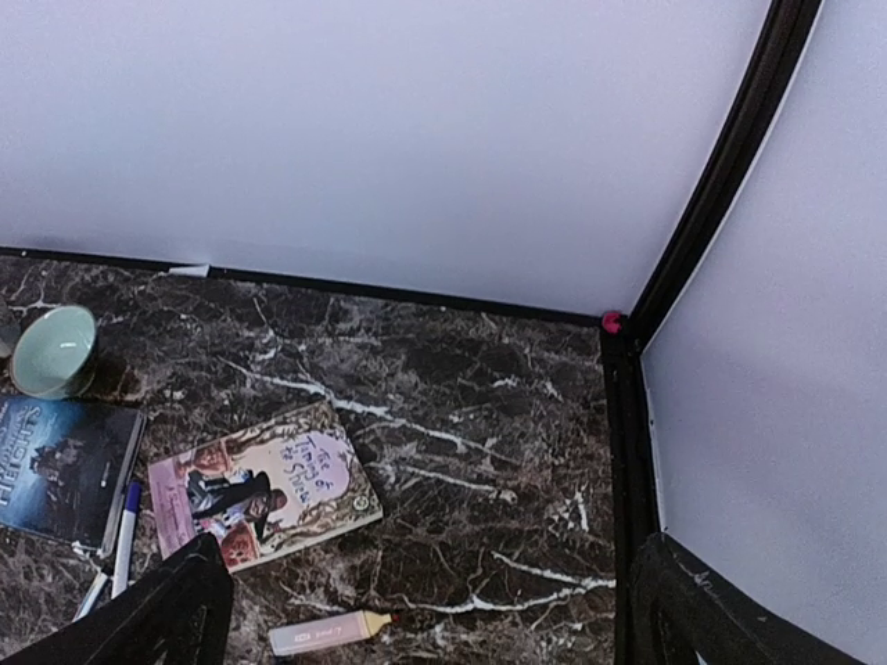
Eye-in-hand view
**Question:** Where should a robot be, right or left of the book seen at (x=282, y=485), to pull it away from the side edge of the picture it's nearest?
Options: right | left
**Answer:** right

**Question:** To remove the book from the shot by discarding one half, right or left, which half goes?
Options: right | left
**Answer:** left

